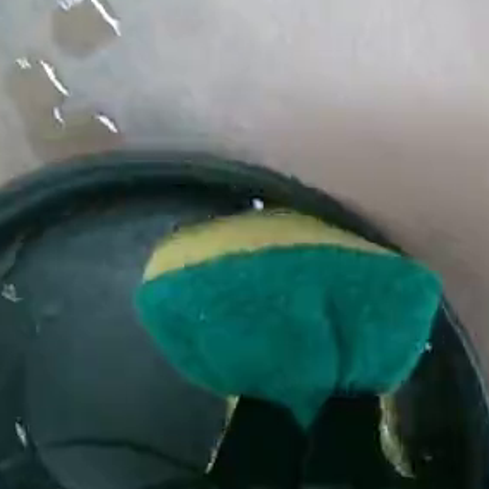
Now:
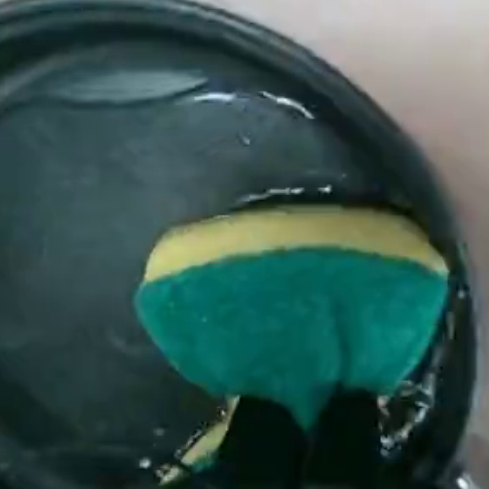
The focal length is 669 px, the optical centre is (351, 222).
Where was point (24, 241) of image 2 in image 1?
[65, 368]
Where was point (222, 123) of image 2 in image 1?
hidden
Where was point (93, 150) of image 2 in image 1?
[124, 280]
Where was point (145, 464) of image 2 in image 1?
out of view
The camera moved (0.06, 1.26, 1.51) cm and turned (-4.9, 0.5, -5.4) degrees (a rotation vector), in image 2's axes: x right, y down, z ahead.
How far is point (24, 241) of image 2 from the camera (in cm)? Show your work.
Same point in image 1: (65, 368)
Lens distortion: small
With the camera's turn undone = (65, 368) rotated by (4.9, -0.5, 5.4) degrees = (52, 282)
Parallax in y = 282 − 241 = 41 px
Pixels from centre = 282 − 222 = 60 px
Depth = (focal length × move down − pixels from centre × move ahead) / parallax = (669 × 1.26 − 60 × 1.51) / 41 = (842.94 − 90.6) / 41 = 752.34 / 41 = 18.3 cm
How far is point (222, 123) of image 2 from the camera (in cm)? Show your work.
Same point in image 1: hidden, so can't triangulate
Estimated depth ≈ 16.8 cm
